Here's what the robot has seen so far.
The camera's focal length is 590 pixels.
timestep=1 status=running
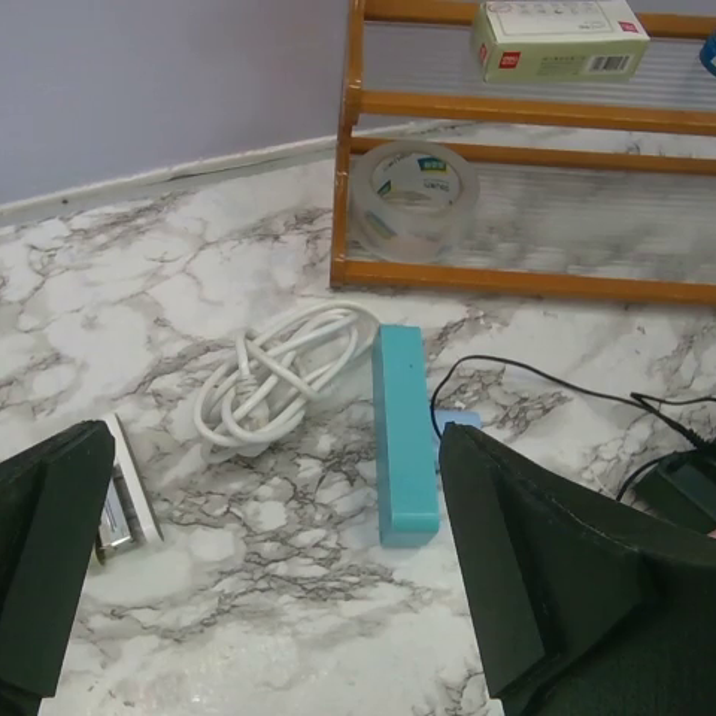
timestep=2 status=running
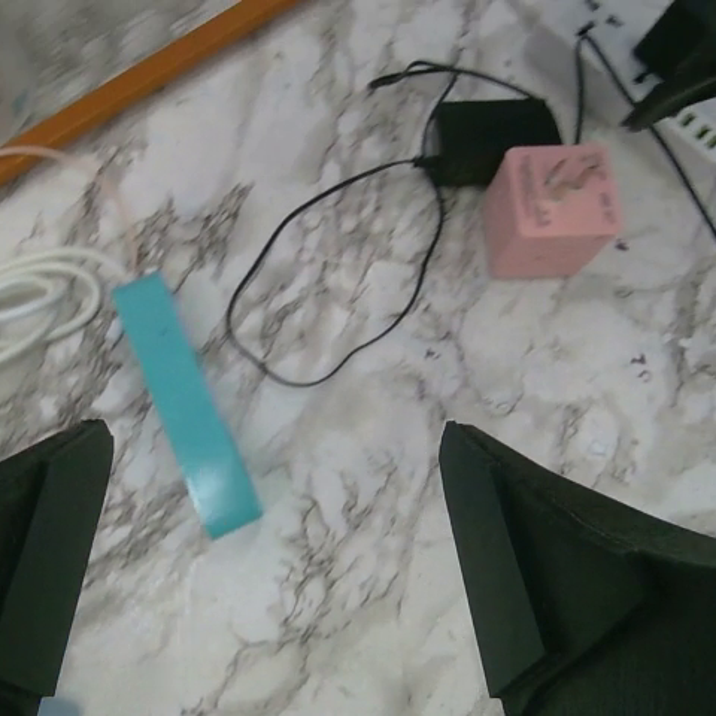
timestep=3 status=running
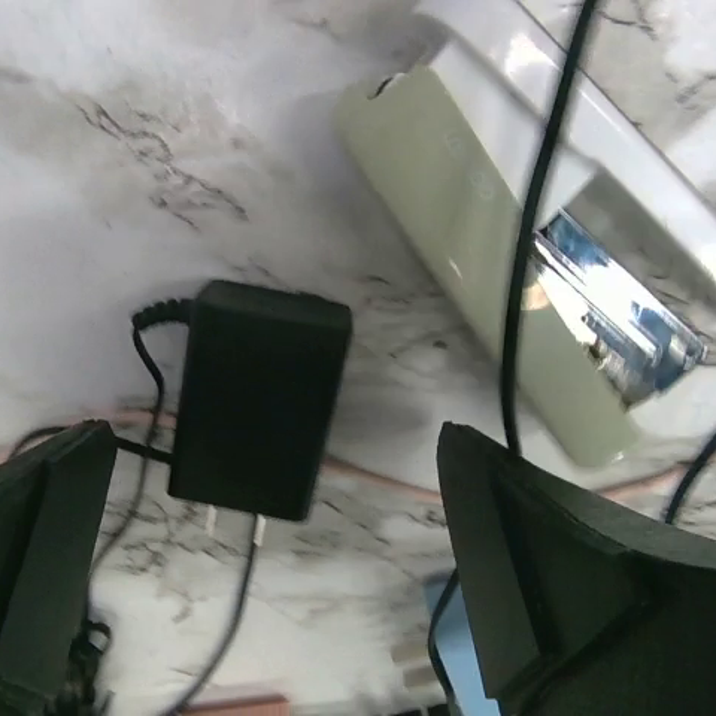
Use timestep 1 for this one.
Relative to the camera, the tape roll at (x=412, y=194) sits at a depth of 55.1cm.
